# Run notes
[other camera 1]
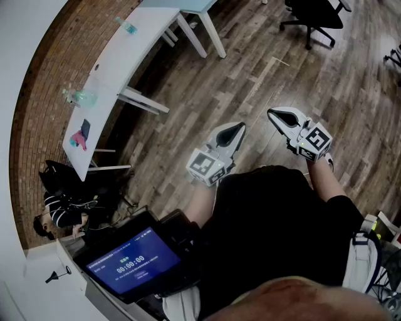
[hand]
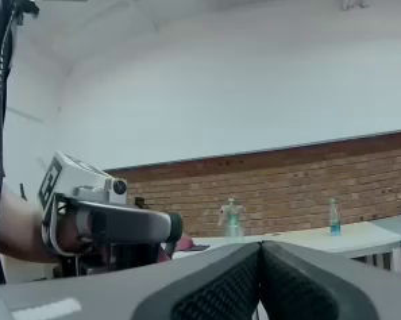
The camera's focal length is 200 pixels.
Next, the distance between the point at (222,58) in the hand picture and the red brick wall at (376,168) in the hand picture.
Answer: 1.64m
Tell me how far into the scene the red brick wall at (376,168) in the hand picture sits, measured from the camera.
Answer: 1.17m
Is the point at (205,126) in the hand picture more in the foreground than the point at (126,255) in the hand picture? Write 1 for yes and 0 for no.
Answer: 0
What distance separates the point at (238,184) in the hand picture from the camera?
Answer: 1.64m
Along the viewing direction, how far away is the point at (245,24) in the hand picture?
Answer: 1.73m
